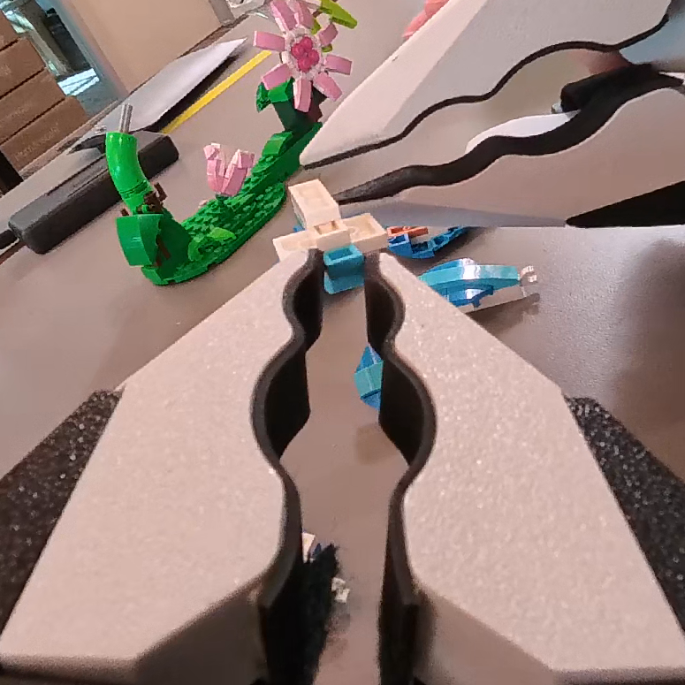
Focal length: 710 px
> The spot at pixel [495, 663] is how far from the camera?
The camera is 6.6 centimetres from the spot at pixel [495, 663].
> From this vantage point, how far off is the spot at pixel [525, 468]?
8.5 centimetres, roughly.
> Can you see whether the spot at pixel [100, 536] or the spot at pixel [660, 75] is farther from the camera?
The spot at pixel [660, 75], it's more distant.
> Which is nearer in depth, the spot at pixel [101, 459] or the spot at pixel [491, 254]?
The closer one is the spot at pixel [101, 459].
> Please estimate how far the spot at pixel [525, 468] lies from the spot at pixel [491, 254].
Around 20.4 centimetres.
